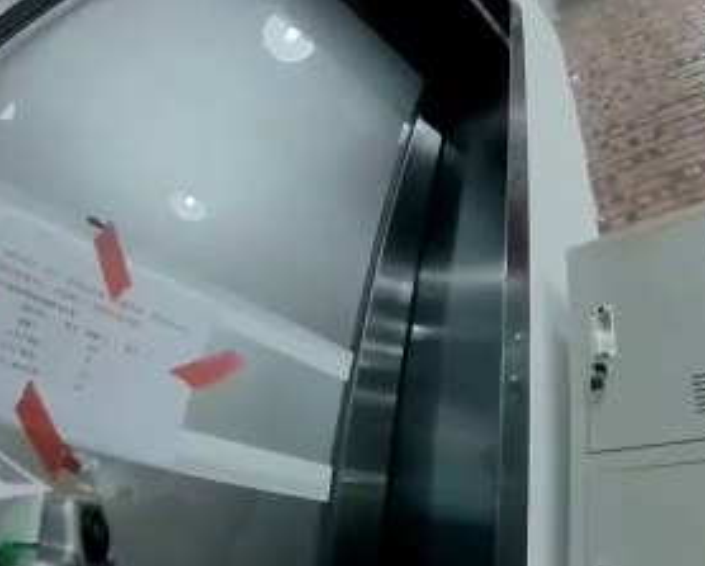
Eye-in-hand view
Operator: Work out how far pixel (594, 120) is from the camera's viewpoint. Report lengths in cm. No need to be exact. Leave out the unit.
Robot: 155
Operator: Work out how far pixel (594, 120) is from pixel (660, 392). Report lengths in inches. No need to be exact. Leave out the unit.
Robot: 62
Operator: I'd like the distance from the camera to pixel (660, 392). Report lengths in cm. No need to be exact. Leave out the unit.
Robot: 42
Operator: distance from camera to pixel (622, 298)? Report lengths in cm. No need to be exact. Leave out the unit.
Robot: 56
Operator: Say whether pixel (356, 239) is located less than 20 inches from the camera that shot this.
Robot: No.
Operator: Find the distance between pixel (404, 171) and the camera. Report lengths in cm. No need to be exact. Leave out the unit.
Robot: 89
